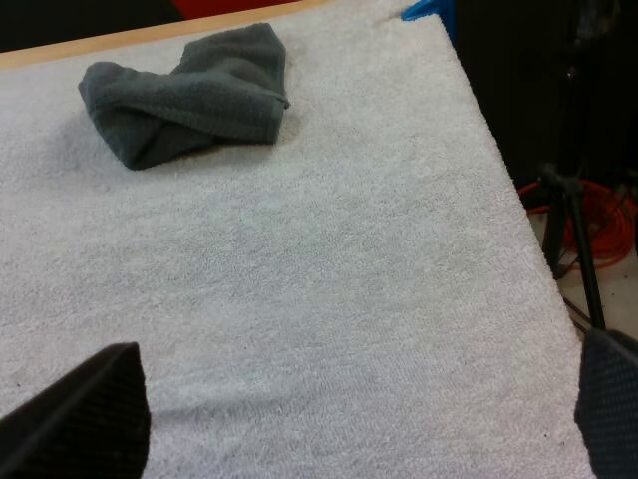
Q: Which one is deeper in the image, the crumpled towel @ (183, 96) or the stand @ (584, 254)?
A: the stand
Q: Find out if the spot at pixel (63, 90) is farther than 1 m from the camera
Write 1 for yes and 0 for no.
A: 0
